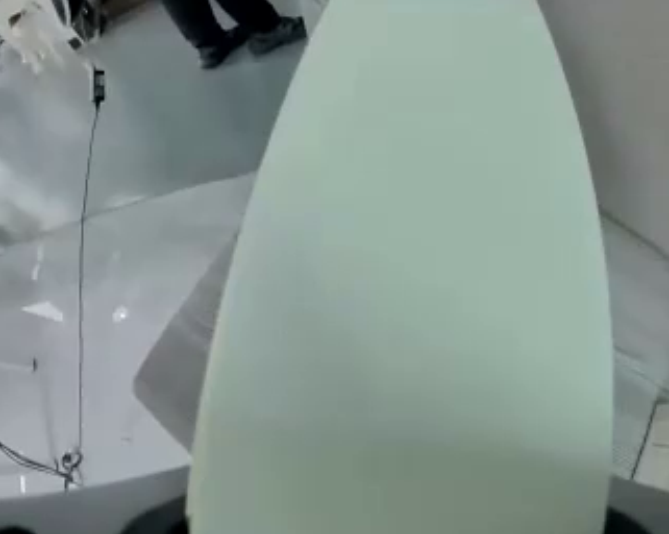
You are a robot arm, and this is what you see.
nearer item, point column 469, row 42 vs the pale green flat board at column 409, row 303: the pale green flat board at column 409, row 303
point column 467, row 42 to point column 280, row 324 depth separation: 3 cm
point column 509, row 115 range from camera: 8 cm
